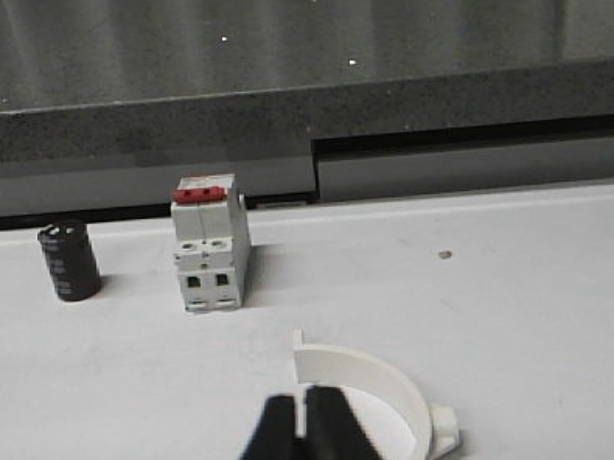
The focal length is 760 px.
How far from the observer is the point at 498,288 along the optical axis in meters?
0.463

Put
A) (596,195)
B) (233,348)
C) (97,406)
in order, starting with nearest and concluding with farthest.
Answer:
(97,406) < (233,348) < (596,195)

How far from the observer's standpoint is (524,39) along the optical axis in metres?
0.578

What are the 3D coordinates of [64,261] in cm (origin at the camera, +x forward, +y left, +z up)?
(48.5, 15.4, -2.0)

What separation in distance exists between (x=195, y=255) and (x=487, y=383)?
0.595 ft

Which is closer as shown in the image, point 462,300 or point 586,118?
point 462,300

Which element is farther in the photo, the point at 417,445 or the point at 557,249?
the point at 557,249

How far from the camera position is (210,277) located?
460mm

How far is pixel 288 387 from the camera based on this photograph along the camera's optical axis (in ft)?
1.318

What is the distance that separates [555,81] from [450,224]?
11.9cm

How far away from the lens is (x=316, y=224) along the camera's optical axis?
21.98 inches

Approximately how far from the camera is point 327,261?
0.511 meters

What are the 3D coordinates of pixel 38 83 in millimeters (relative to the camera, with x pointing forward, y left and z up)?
(603, 211, 115)

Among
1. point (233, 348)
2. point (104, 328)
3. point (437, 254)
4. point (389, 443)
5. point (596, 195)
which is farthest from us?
point (596, 195)

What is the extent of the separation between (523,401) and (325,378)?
99mm

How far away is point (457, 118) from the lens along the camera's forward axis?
0.538 meters

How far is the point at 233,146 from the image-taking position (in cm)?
57.2

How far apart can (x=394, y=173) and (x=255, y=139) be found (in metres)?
0.111

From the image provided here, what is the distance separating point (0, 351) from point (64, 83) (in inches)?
9.18

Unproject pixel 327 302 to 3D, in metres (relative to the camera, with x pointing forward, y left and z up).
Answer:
(0.468, -0.012, -0.044)

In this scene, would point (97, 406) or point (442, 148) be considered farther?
point (442, 148)

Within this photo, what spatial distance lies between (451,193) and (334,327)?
18.8 cm

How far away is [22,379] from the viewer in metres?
0.430
